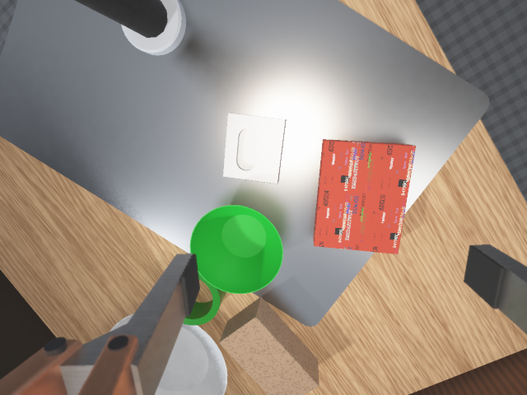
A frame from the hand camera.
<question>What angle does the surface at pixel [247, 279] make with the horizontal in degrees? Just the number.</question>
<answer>64</answer>
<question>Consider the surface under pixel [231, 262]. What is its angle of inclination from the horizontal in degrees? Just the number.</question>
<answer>57</answer>
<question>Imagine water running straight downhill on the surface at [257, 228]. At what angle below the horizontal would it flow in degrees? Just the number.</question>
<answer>1</answer>
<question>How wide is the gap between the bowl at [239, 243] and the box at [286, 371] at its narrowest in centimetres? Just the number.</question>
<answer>4.5</answer>
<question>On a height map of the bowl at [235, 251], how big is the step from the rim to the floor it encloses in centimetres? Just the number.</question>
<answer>5.9</answer>
